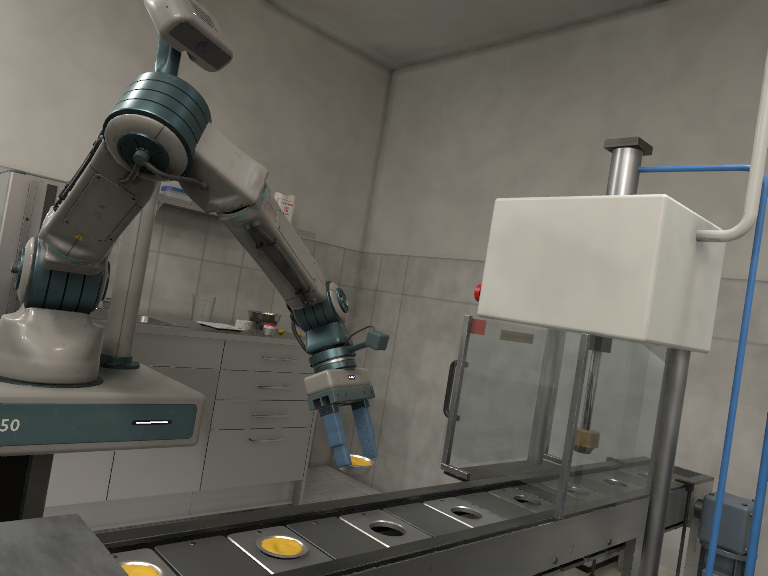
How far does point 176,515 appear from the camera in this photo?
2.807m

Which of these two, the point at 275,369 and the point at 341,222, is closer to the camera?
the point at 275,369

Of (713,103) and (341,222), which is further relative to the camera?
(341,222)

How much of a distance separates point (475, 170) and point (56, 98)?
7.254ft

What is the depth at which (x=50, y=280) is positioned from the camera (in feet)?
2.832

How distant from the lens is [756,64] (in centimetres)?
249.1

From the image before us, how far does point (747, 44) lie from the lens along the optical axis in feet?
8.290

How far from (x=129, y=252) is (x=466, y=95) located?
116.08 inches

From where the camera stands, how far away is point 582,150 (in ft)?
9.916

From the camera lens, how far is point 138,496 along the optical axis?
8.555ft

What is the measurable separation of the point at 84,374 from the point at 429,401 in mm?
2773

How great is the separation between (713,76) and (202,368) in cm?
264.8

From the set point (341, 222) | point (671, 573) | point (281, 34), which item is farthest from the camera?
point (341, 222)

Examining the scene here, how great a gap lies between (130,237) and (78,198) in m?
0.375

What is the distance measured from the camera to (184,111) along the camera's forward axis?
647 millimetres

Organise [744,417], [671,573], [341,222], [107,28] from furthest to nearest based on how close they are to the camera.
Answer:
1. [341,222]
2. [107,28]
3. [744,417]
4. [671,573]

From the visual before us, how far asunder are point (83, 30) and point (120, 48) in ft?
0.576

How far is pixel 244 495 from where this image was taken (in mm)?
3053

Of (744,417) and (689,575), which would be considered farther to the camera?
(744,417)

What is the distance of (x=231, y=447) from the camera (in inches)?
114.24

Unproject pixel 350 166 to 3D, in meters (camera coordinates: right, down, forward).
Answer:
(-0.226, -0.820, 3.996)

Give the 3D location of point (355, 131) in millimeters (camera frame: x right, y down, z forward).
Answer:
(-192, -1056, 3998)

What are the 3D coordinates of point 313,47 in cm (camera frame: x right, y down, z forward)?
(-44.1, -150.6, 370.9)
